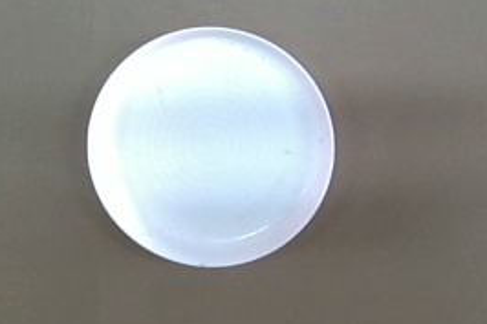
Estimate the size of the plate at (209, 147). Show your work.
True size ≈ 18.5 cm
Opposite edges: (88, 147), (334, 147)
Size in pixels = 334 - 88 = 246 px
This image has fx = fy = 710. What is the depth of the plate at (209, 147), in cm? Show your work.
Distance from the camera = focal length * true size / size in pixels = 710 * 18.5 / 246 = 53.4 cm
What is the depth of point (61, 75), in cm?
53.8
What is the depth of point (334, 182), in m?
0.555
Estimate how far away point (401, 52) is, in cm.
53.7
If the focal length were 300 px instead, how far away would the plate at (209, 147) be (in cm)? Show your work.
Distance from the camera = focal length * true size / size in pixels = 300 * 18.5 / 246 = 22.6 cm
